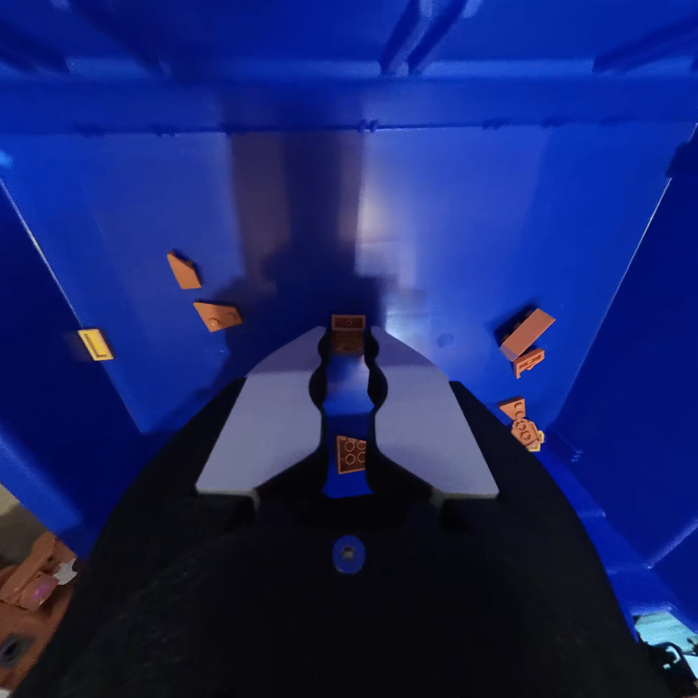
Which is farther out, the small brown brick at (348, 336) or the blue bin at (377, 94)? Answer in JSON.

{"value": "small brown brick"}

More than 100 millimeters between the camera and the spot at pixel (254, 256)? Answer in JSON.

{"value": true}

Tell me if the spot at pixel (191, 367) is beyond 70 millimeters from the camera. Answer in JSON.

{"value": true}

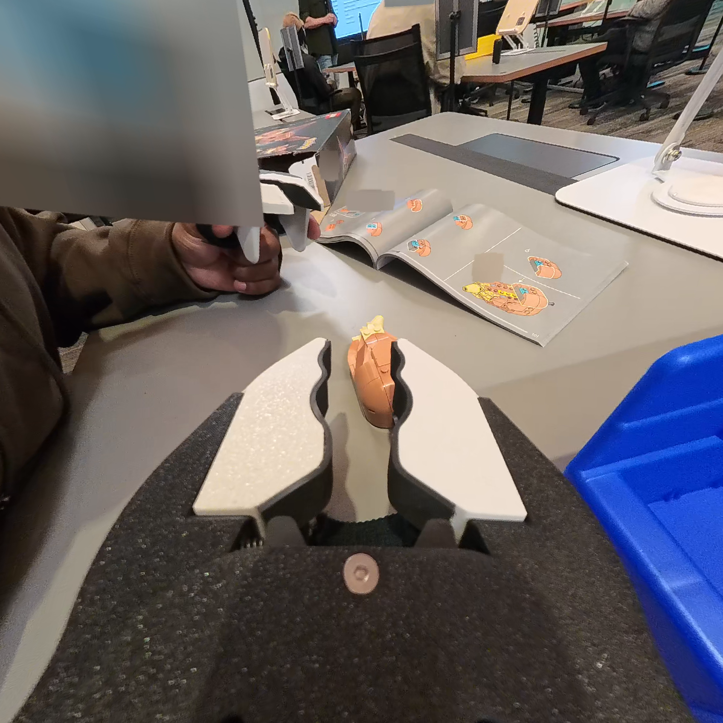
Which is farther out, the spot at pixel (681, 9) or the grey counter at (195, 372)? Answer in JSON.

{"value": "spot at pixel (681, 9)"}

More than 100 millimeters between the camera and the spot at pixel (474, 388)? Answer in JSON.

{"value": true}

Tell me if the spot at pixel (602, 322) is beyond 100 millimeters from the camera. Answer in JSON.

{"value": true}

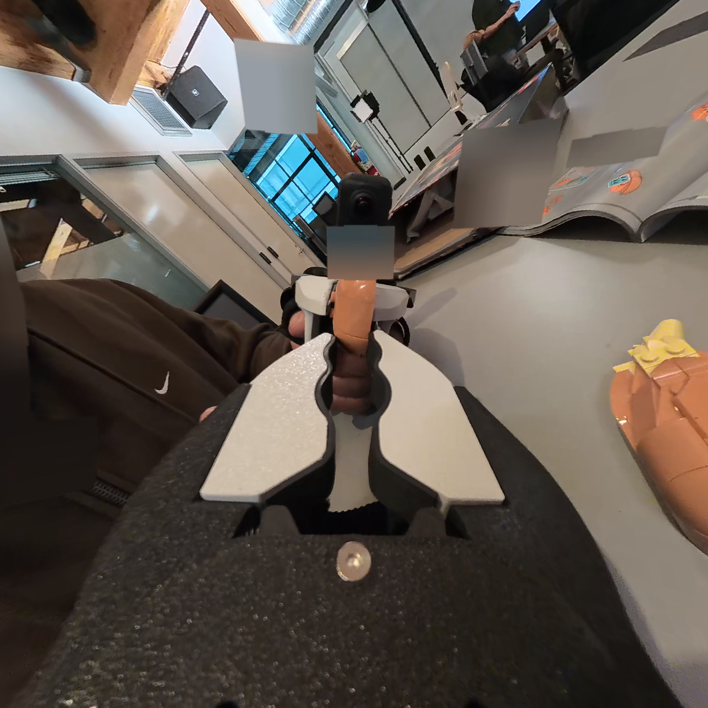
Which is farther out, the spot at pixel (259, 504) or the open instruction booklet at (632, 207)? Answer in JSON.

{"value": "open instruction booklet at (632, 207)"}

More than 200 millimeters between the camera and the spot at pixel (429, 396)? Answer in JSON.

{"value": false}

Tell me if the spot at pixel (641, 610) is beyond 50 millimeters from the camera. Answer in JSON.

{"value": true}

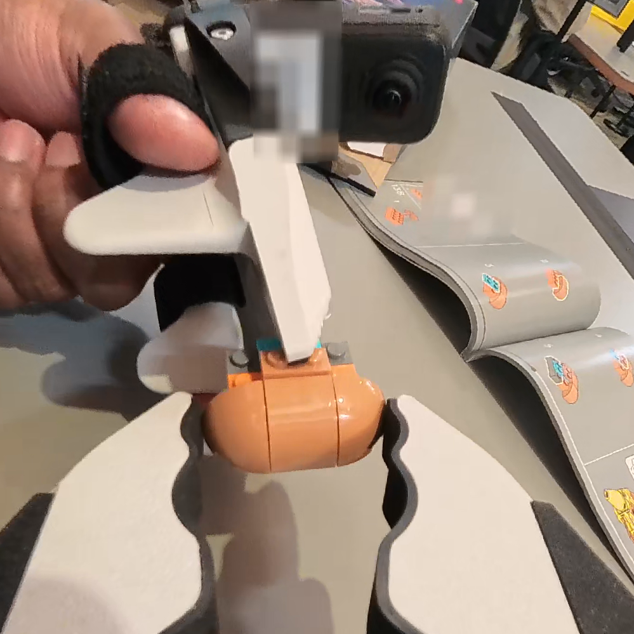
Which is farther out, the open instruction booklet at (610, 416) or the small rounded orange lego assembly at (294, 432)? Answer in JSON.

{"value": "open instruction booklet"}

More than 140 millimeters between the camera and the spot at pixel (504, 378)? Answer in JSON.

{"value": true}

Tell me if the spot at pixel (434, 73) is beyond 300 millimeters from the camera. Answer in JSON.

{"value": false}

